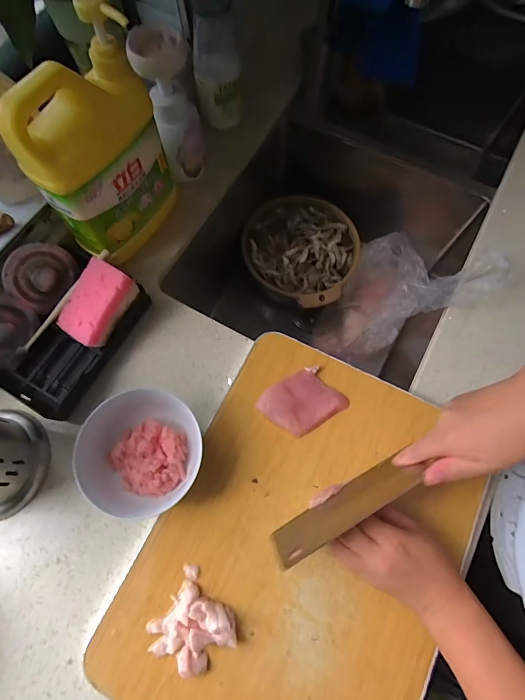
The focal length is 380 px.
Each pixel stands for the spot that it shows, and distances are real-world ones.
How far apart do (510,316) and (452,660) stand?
386mm

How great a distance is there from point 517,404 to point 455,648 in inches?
8.39

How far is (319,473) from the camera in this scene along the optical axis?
422 mm

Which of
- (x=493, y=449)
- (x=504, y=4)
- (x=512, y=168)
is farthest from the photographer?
(x=504, y=4)

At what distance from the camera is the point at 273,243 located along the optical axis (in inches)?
27.79

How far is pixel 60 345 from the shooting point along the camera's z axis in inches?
18.63

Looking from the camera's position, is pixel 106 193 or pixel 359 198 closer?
pixel 106 193

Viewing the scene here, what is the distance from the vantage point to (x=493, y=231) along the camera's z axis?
538mm

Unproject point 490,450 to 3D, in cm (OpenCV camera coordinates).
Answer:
(18.6, 8.2, 31.5)

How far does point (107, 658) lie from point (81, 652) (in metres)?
0.03

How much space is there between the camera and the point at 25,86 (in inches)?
12.53

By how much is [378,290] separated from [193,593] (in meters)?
0.51

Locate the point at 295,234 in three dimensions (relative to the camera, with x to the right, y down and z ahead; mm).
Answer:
(61, -219, 726)

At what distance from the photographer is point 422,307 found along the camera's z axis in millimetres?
508

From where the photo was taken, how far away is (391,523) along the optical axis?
1.220 feet

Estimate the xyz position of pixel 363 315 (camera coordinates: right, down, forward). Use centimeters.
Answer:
(16.7, -5.7, 63.4)

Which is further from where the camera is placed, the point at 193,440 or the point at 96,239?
the point at 96,239

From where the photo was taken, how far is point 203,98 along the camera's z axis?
21.89 inches

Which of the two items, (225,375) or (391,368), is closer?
(225,375)

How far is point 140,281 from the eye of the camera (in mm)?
511

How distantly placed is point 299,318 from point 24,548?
55.0 centimetres

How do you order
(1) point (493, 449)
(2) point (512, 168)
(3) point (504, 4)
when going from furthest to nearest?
(3) point (504, 4) → (2) point (512, 168) → (1) point (493, 449)

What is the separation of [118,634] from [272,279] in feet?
1.73
